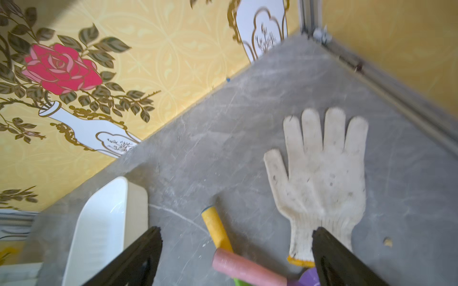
If the pink handle and the glove traded places, would the glove then be on the right or left of the pink handle in the photo?
A. right
B. left
Answer: B.
Which half of the frame is the worse place to drop a tool that must not touch the glove, right or left?
A. left
B. right
Answer: B.
If the items were listed from top to bottom as they appear in the image, would the pink handle come before the glove?
A. no
B. yes
Answer: A.
